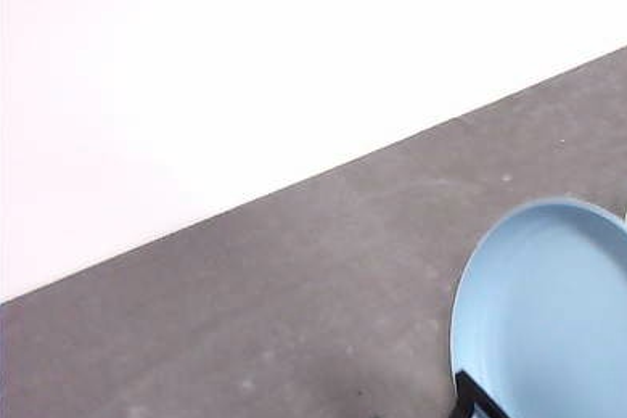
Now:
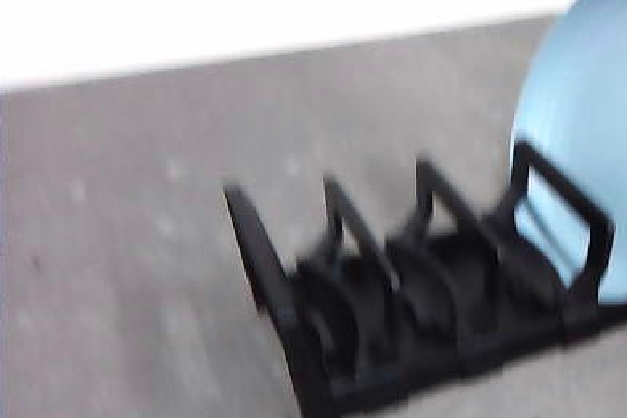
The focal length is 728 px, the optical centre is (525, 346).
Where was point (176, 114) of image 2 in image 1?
[120, 333]
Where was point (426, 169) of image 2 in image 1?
out of view
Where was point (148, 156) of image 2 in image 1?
[105, 397]
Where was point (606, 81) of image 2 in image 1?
[529, 300]
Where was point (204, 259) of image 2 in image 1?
out of view
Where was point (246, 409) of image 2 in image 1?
out of view
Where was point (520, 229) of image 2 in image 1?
out of view
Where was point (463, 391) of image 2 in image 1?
out of view
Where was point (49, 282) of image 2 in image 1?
out of view
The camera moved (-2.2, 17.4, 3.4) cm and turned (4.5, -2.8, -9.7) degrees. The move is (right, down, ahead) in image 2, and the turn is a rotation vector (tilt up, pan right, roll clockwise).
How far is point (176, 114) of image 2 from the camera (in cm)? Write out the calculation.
Match in image 1: (120, 333)
Lens distortion: small
With the camera's turn undone = (120, 333) rotated by (-4.5, 2.8, 9.7) degrees = (169, 326)
Disparity in y = 326 - 114 = 212 px
Pixels from centre = 326 - 346 = -20 px
Depth = (focal length * move down - pixels from centre * move ahead) / disparity = (728 * 17.4 - (-20) * 3.4) / 212 = (12667.2 - (-68)) / 212 = 12735.2 / 212 = 60.1 cm
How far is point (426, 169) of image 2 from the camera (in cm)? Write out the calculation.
Match in image 1: out of view, so can't triangulate
Estimated depth ~ 41.6 cm
